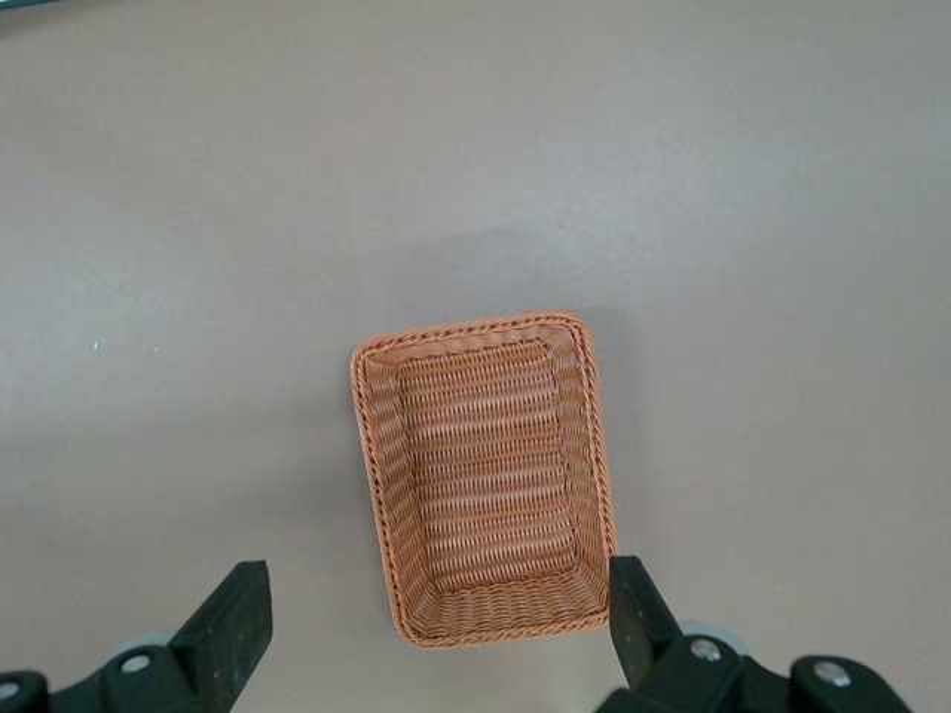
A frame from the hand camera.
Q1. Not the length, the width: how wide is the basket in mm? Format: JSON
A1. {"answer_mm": 242}

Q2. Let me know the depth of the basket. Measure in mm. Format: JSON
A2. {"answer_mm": 631}

